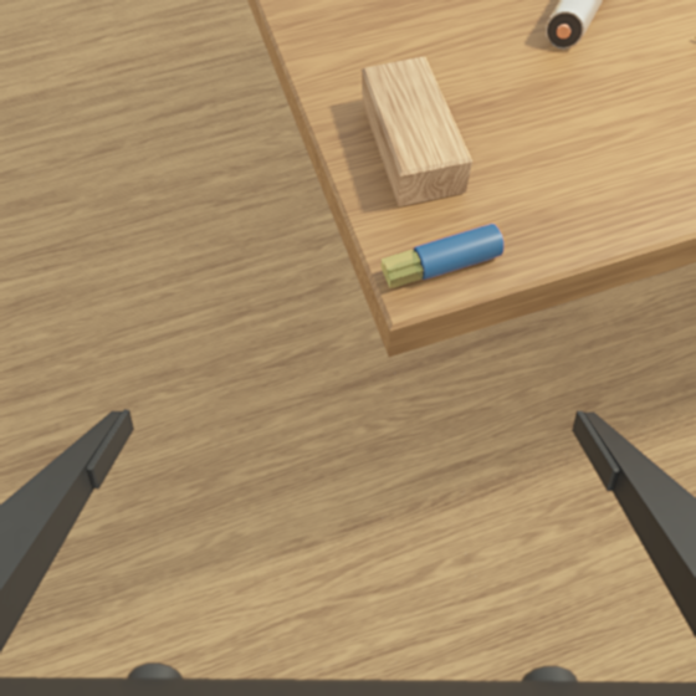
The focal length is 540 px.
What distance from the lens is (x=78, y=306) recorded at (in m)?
1.108

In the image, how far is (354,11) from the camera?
0.331m

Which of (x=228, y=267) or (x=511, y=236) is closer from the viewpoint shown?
(x=511, y=236)

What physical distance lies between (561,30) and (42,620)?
1.003m

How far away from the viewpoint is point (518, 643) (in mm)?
804

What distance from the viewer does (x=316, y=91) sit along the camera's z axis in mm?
301

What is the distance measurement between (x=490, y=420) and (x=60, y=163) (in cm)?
114.2

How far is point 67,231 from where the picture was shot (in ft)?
3.930

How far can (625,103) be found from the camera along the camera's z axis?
28.5 centimetres

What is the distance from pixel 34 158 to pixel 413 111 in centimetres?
135.2

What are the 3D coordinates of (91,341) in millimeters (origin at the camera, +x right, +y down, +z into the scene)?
(-504, -13, 1069)

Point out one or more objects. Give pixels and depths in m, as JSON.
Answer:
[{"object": "block", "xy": [414, 132], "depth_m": 0.251}, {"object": "plug", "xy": [444, 255], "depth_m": 0.231}]

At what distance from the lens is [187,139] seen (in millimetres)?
1311

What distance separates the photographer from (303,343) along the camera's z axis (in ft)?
3.430

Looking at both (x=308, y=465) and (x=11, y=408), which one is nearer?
(x=308, y=465)

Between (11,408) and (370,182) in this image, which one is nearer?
(370,182)

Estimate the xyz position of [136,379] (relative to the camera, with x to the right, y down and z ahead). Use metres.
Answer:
(-0.399, 0.060, 1.027)

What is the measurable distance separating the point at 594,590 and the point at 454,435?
0.313 metres
